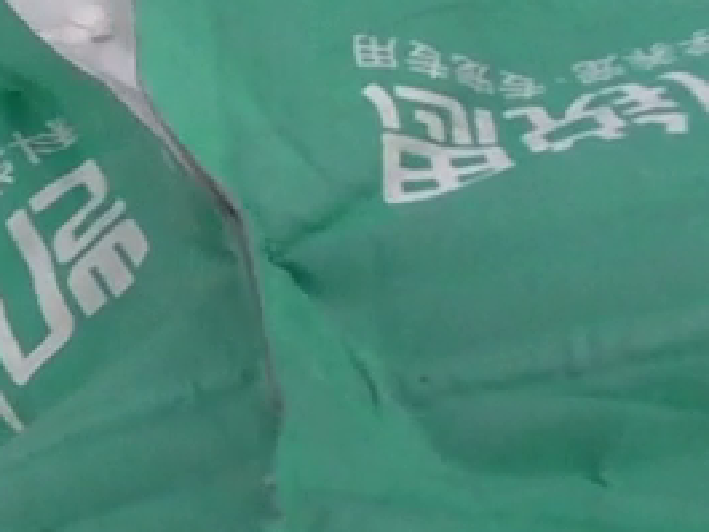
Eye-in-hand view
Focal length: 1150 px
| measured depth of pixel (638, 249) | 87 mm. |
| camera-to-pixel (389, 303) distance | 84 mm. |
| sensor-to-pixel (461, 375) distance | 82 mm. |
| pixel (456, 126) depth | 96 mm. |
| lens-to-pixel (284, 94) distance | 97 mm. |
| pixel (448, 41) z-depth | 105 mm. |
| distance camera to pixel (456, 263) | 86 mm. |
